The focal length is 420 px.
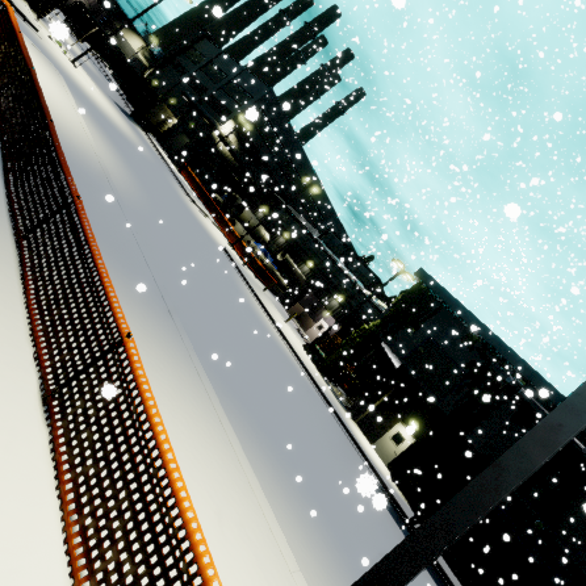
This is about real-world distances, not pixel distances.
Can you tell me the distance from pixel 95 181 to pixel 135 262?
3.85 meters

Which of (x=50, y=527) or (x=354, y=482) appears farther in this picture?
(x=354, y=482)

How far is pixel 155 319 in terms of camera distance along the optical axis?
9.42 meters

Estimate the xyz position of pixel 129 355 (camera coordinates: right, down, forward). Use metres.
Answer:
(-1.66, 0.63, 4.61)

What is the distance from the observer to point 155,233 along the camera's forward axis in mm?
16951

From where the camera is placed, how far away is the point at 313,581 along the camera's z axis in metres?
7.86

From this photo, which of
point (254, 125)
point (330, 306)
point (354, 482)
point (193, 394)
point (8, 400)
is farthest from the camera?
point (254, 125)

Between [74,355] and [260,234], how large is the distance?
145ft

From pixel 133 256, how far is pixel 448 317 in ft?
76.3

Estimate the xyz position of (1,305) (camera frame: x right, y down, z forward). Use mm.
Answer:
(-3372, 128, 5369)

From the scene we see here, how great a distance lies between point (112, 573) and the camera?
3577 mm

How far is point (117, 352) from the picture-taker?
185 inches

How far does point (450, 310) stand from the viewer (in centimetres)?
2855

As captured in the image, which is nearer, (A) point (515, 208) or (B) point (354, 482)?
(A) point (515, 208)

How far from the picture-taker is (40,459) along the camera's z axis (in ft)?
14.0

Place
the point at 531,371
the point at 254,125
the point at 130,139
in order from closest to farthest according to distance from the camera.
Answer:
the point at 531,371
the point at 130,139
the point at 254,125

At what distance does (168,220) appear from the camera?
21.8 meters

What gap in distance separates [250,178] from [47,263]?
52.2 m

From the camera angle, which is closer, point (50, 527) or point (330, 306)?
point (50, 527)

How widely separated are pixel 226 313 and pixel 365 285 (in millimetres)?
31278

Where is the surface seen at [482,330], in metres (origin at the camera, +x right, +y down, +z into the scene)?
(12.40, 2.40, 26.19)

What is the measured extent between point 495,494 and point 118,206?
1347cm

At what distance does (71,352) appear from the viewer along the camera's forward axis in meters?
5.07
